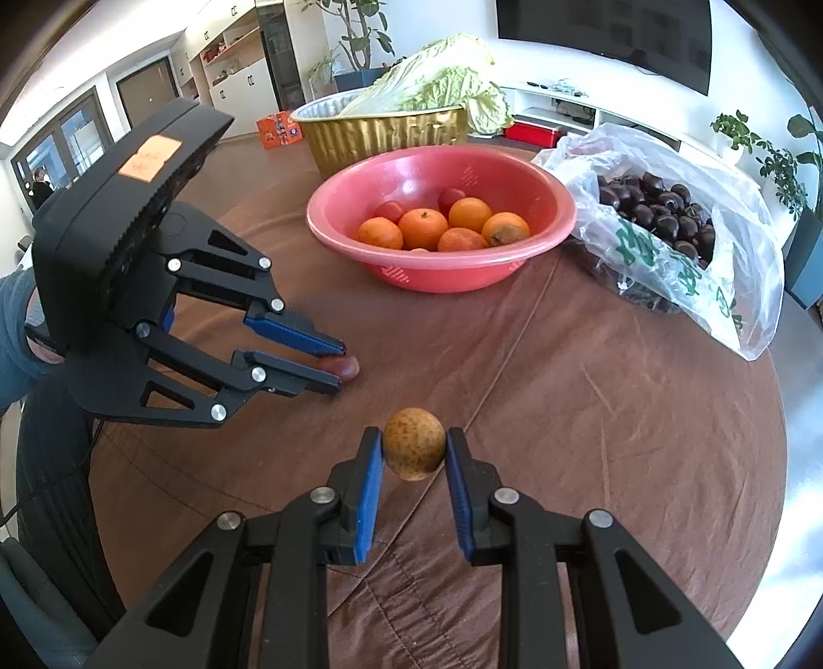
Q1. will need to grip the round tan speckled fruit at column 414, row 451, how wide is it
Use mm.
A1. The round tan speckled fruit at column 414, row 451: about 23 millimetres.

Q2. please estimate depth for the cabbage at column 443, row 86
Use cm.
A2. Estimated at 22 centimetres.

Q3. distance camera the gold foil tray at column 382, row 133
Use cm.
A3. 26 centimetres from the camera.

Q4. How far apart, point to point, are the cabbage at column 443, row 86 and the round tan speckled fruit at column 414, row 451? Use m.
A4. I get 0.32 metres.

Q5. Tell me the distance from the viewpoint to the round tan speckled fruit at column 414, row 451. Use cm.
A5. I'd say 11 centimetres.

